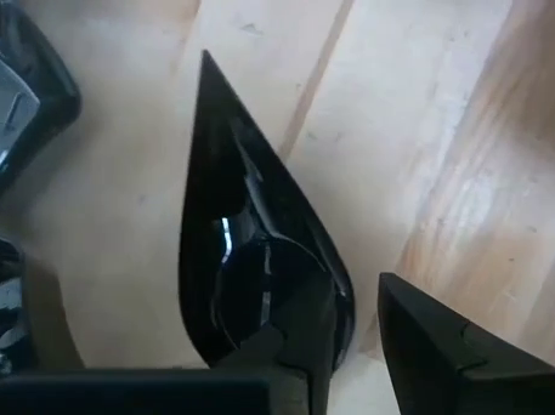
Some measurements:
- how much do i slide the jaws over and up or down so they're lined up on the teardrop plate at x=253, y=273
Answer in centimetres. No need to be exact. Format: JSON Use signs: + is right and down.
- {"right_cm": -3, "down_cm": 0}
